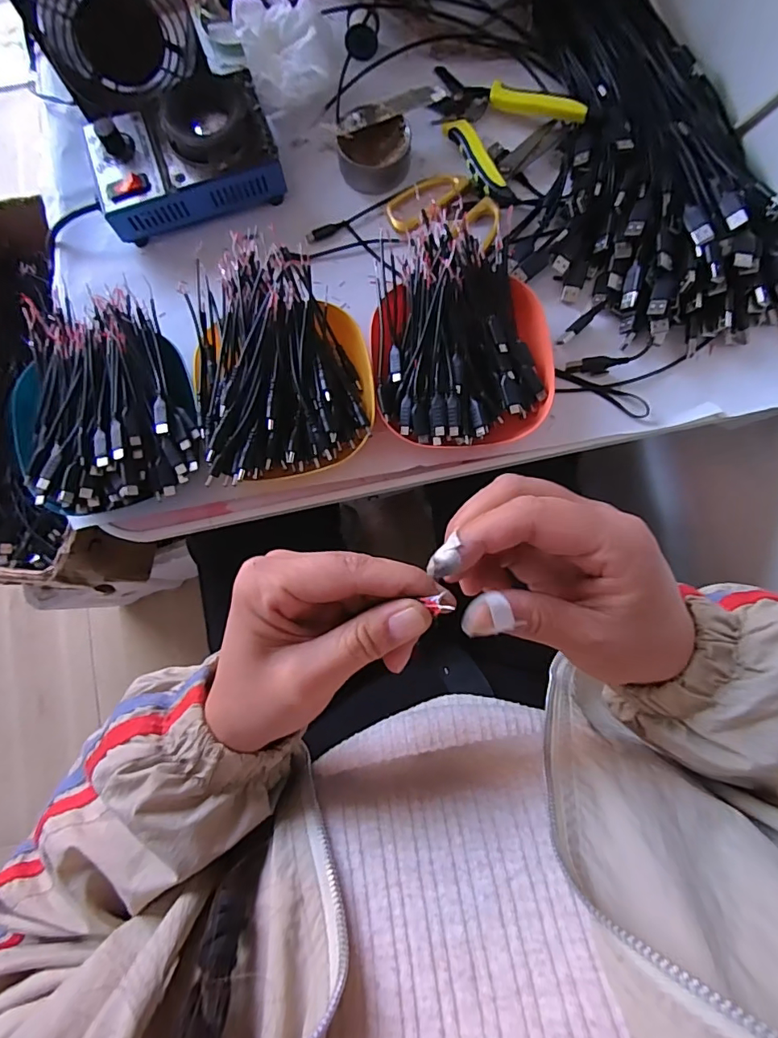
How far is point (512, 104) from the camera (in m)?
0.42
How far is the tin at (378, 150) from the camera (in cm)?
42.7
